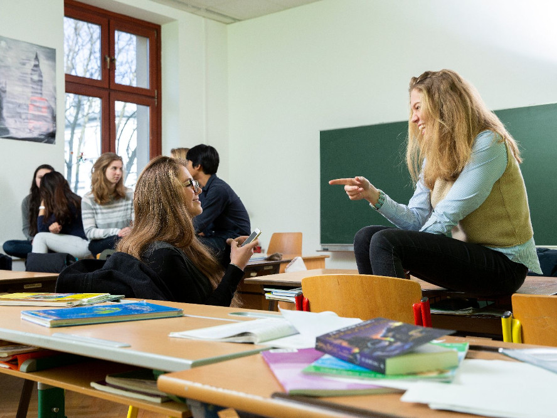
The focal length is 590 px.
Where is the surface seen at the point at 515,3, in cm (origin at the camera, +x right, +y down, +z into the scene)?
(217, -188, 540)

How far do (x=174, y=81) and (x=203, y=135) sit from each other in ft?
2.36

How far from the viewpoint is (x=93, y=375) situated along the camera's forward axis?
4.29 feet

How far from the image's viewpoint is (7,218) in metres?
5.44

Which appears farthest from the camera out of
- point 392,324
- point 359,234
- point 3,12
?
point 3,12

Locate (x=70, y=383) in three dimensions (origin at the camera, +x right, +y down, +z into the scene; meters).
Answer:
(-0.44, 0.37, 1.25)

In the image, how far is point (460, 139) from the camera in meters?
2.21

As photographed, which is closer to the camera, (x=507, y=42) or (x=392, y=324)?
(x=392, y=324)

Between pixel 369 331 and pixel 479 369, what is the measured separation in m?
0.15

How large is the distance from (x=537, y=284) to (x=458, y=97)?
2.54ft

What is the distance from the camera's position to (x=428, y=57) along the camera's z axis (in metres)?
5.92

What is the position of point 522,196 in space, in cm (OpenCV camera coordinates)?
(91, -5, 220)

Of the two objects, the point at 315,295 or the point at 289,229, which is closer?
the point at 315,295

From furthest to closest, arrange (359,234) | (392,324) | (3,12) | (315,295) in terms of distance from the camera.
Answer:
(3,12) > (359,234) > (315,295) > (392,324)

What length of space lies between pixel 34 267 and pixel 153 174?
2393mm

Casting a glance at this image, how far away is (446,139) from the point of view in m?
2.26

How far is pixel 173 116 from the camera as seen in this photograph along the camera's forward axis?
7065mm

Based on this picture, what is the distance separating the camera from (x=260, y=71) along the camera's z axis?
7266 millimetres

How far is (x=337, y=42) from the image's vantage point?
6580 millimetres

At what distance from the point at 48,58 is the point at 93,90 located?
81 cm

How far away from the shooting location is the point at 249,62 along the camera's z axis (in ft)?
24.3

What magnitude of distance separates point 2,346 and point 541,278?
2.08 m

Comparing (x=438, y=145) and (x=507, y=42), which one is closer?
(x=438, y=145)
